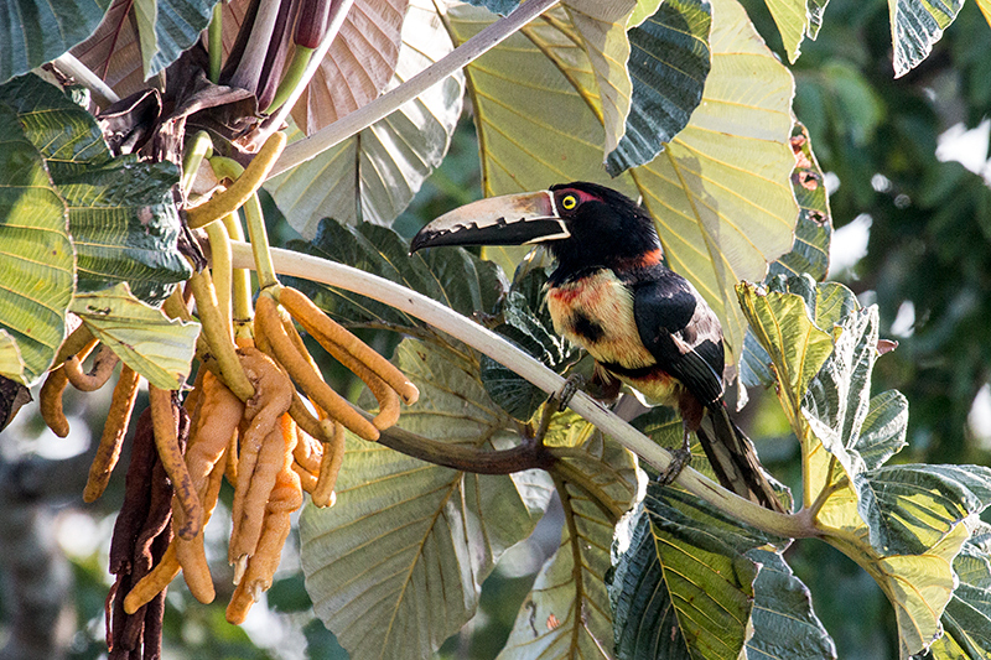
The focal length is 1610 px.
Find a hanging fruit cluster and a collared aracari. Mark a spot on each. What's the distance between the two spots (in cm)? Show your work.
Hanging fruit cluster: at (223, 422), depth ≈ 89.0 cm
Collared aracari: at (622, 308), depth ≈ 124.4 cm
Gap across the image ≈ 25.8 cm
Depth gap = 124.4 − 89.0 = 35.4 cm
Total distance = √(gap across the image² + depth gap²) = √(25.8² + 35.4²) = 43.8 cm
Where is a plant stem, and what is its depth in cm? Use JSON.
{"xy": [523, 369], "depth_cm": 97.4}
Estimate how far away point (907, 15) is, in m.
1.019
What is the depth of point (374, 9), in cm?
119.4
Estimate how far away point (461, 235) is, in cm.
116.4
